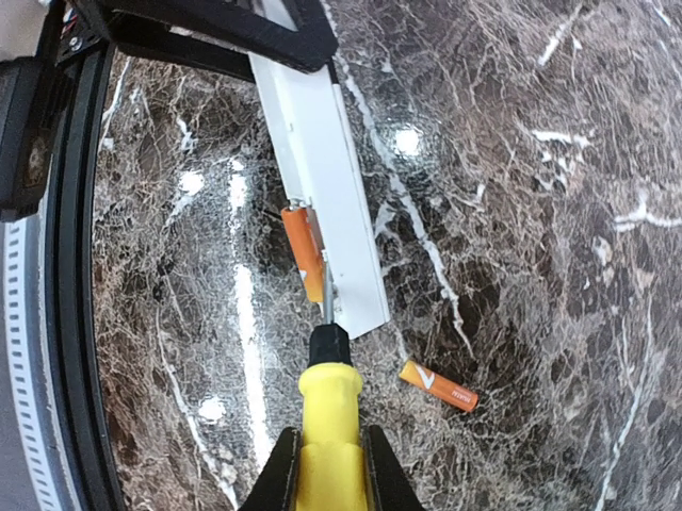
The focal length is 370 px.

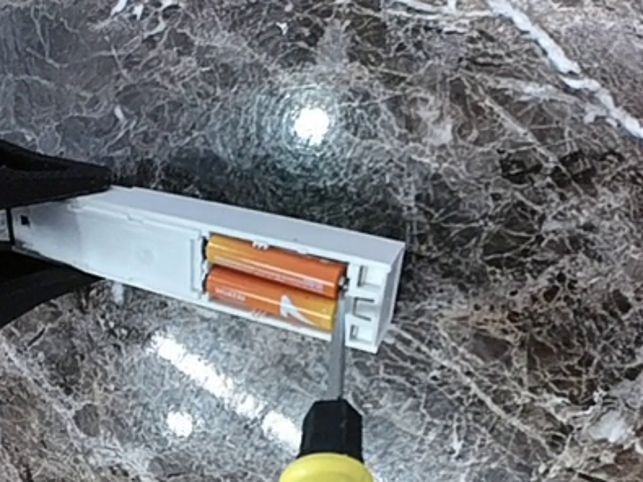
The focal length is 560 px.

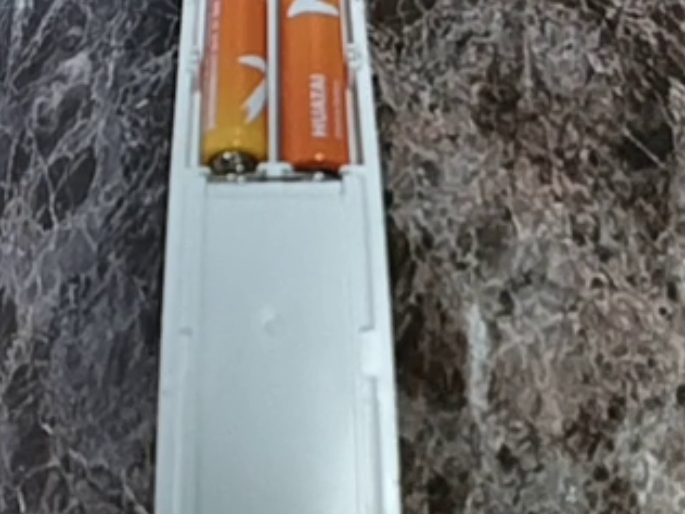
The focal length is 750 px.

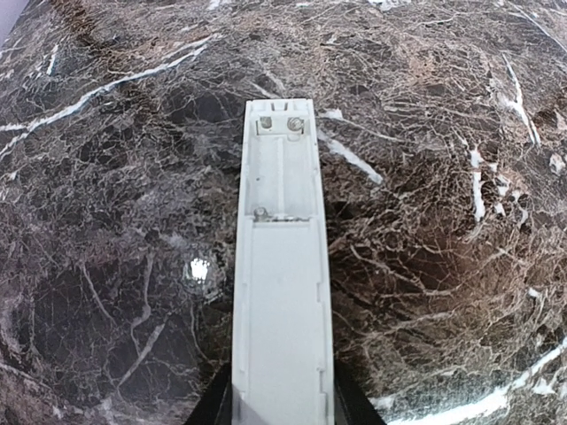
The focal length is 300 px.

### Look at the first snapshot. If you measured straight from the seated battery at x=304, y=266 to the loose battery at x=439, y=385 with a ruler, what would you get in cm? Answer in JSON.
{"answer_cm": 9.0}

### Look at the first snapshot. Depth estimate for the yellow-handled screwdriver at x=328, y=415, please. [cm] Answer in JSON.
{"answer_cm": 8.8}

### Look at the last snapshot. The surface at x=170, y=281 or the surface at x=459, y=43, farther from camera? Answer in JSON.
{"answer": "surface at x=459, y=43"}

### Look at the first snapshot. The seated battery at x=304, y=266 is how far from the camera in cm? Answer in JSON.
{"answer_cm": 15.2}

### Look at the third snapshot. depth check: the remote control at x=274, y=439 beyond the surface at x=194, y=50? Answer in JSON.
{"answer": false}

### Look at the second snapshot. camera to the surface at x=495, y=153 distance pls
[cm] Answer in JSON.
{"answer_cm": 17.2}

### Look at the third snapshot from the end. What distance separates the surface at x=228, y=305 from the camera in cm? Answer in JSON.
{"answer_cm": 17.5}

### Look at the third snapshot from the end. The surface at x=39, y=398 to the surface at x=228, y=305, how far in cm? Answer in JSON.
{"answer_cm": 13.6}

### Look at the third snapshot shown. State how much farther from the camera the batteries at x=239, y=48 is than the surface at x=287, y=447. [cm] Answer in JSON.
{"answer_cm": 2.0}

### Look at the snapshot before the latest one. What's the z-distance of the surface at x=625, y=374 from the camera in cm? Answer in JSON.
{"answer_cm": 10.9}

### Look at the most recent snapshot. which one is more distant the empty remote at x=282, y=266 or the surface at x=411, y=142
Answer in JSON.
{"answer": "surface at x=411, y=142"}

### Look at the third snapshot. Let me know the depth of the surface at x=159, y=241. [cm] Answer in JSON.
{"answer_cm": 14.1}

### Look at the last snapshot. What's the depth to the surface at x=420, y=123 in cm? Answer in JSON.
{"answer_cm": 14.1}

